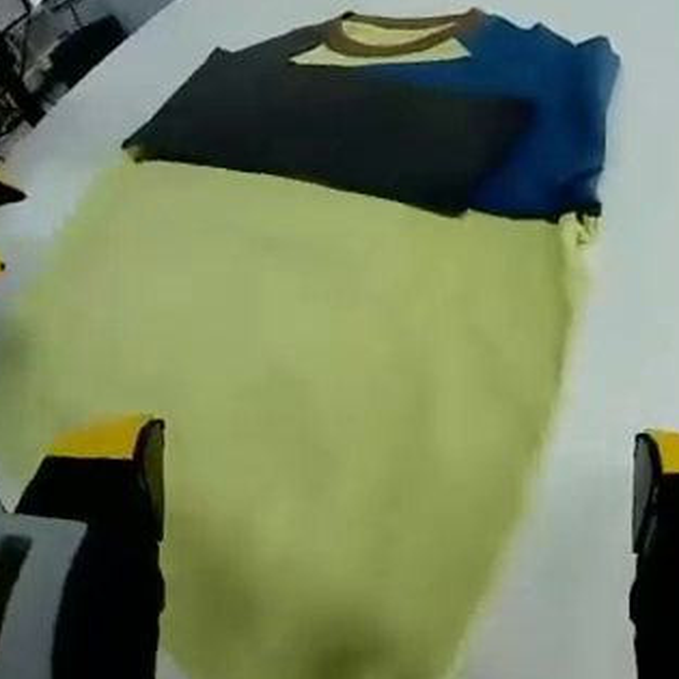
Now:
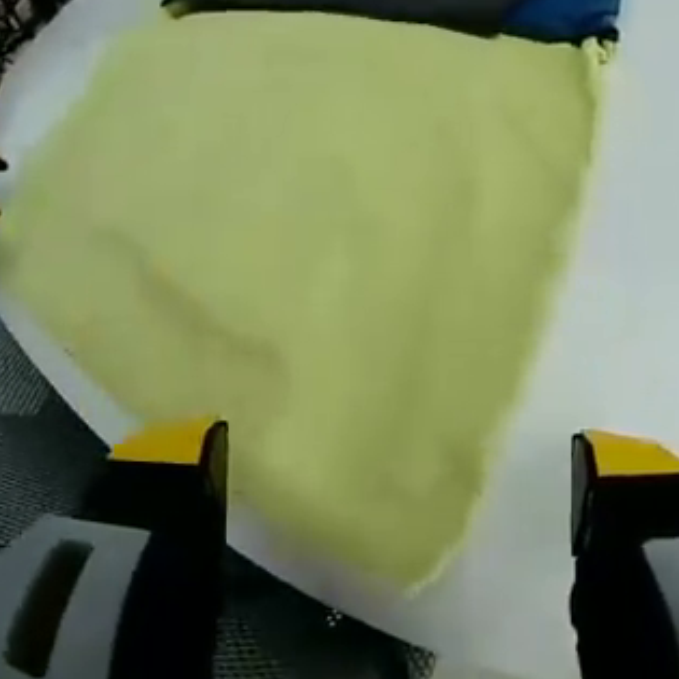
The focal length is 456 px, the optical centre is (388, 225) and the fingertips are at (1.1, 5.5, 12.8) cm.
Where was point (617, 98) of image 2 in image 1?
[597, 289]
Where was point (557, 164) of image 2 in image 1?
[524, 399]
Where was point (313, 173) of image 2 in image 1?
[263, 392]
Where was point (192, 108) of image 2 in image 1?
[146, 290]
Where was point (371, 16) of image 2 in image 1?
[330, 185]
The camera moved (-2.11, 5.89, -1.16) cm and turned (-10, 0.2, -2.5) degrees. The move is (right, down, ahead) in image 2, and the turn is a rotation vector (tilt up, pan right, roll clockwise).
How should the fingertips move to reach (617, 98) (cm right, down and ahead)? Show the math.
In image 1: (597, 289)
Lens distortion: too large to triangulate
Depth: about 18.3 cm
Right of the camera: about 10.4 cm
Down from the camera: about -5.8 cm
From the fingertips = (right, down, depth) - fingertips = (10.4, -5.8, 18.3) - (1.1, 5.5, 12.8) = (9.3, -11.3, 5.5) cm
If I closed now, would that point be between the fingertips? no
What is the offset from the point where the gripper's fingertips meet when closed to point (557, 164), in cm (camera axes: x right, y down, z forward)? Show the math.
In image 1: (524, 399)
Lens distortion: too large to triangulate
Depth: about 17.3 cm
Right of the camera: about 6.7 cm
Down from the camera: about -2.4 cm
From the fingertips = (right, down, depth) - fingertips = (6.7, -2.4, 17.3) - (1.1, 5.5, 12.8) = (5.6, -7.9, 4.5) cm
If I closed now, would that point be between the fingertips? no
